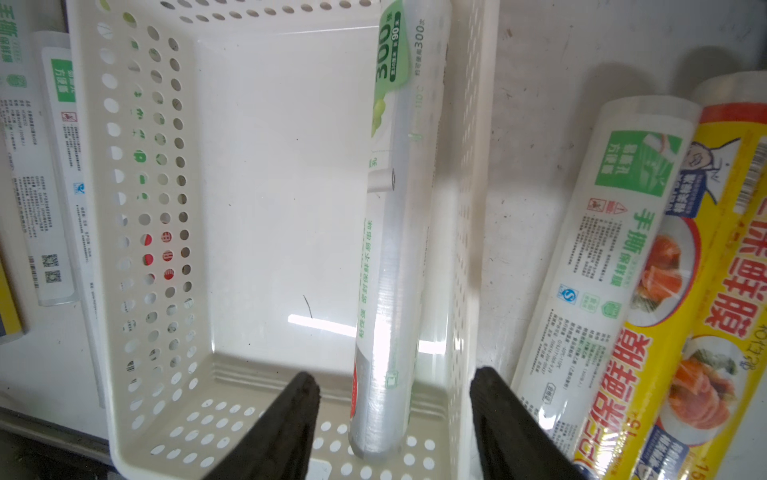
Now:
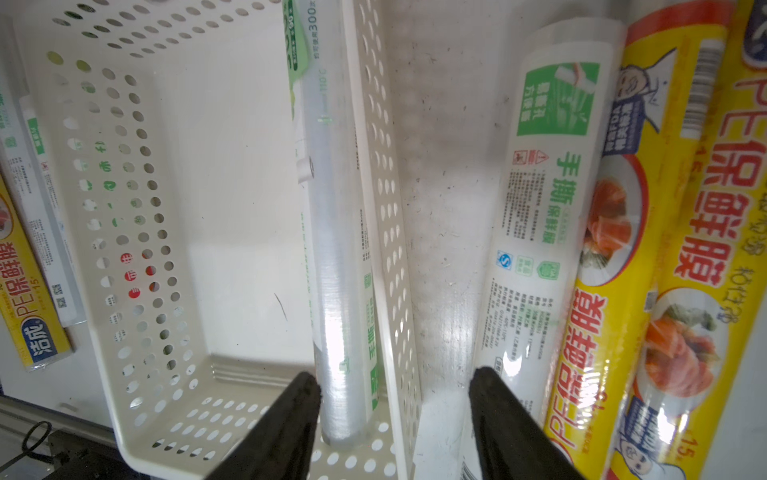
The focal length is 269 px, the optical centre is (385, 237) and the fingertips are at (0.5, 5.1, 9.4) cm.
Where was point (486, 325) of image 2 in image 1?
[538, 352]
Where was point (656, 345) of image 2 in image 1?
[681, 382]
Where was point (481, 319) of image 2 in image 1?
[531, 344]
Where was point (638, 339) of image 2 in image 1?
[672, 377]
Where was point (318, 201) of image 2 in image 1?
[393, 213]
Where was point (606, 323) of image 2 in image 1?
[648, 360]
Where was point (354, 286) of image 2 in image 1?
[413, 301]
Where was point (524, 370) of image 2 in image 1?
[574, 397]
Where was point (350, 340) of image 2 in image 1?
[401, 354]
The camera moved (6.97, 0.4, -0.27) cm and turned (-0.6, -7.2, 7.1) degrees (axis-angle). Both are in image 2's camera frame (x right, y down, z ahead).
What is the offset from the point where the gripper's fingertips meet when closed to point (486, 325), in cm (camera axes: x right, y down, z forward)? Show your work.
Same point in image 1: (538, 352)
Lens distortion: small
Corrected for the turn = (538, 352) rotated by (0.6, 7.2, -7.1) degrees = (600, 335)
Parallax in x = 600 − 486 = 114 px
Pixels from centre = 600 − 385 = 215 px
Depth = (focal length × move right − pixels from centre × move ahead) ÷ parallax = (269 × 6.97 − 215 × (-0.27)) ÷ 114 = (1874.93 − (-58.05)) ÷ 114 = 1932.98 ÷ 114 = 17.0 cm
Right of the camera ≈ 6.3 cm
Down from the camera ≈ 5.2 cm
Offset = (right, down, depth) − fingertips = (6.3, 5.2, 17.0) − (0.5, 5.1, 9.4) = (5.8, 0.1, 7.6) cm
Would closing now pinch that exact spot? no
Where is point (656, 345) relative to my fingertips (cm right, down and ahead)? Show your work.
Same point in image 1: (681, 382)
Lens distortion: small
Corrected for the turn = (681, 382) rotated by (0.6, 7.2, -7.1) degrees = (786, 357)
Parallax in x = 786 − 656 = 130 px
Pixels from centre = 786 − 385 = 401 px
Depth = (focal length × move right − pixels from centre × move ahead) ÷ parallax = (269 × 6.97 − 401 × (-0.27)) ÷ 130 = (1874.93 − (-108.27)) ÷ 130 = 1983.2 ÷ 130 = 15.3 cm
Right of the camera ≈ 15.4 cm
Down from the camera ≈ 5.7 cm
Offset = (right, down, depth) − fingertips = (15.4, 5.7, 15.3) − (0.5, 5.1, 9.4) = (14.9, 0.6, 5.9) cm
Would closing now pinch that exact spot? no
